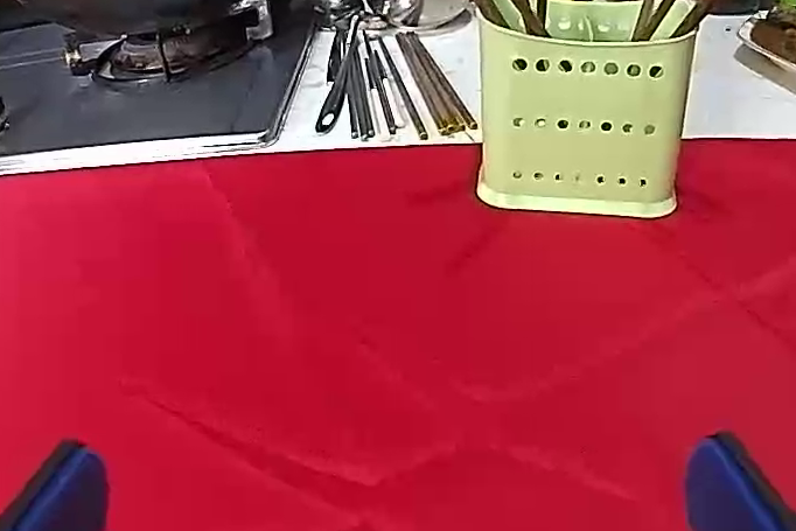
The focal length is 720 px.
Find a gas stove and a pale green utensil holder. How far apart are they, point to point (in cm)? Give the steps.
Gas stove: pixel (48, 77), depth: about 76.1 cm
Pale green utensil holder: pixel (580, 109), depth: about 43.9 cm
Gap across the image: about 53.6 cm
Depth gap = 76.1 - 43.9 = 32.2 cm
Straight-line distance = sqrt(gap across the image^2 + depth gap^2) = sqrt(53.6^2 + 32.2^2) = 62.5 cm
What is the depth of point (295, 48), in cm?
75.1
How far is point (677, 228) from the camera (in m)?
0.464
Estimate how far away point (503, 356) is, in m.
0.383
